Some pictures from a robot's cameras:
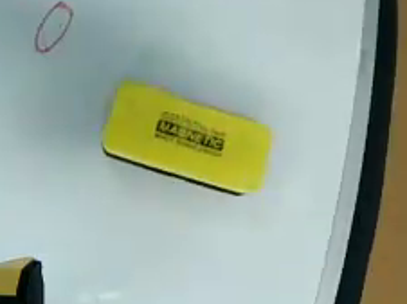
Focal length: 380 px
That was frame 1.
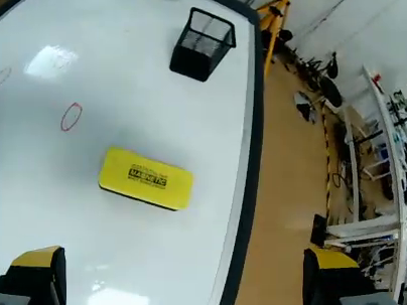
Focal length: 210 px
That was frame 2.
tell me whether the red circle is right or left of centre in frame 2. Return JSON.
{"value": "left"}
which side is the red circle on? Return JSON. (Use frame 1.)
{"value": "left"}
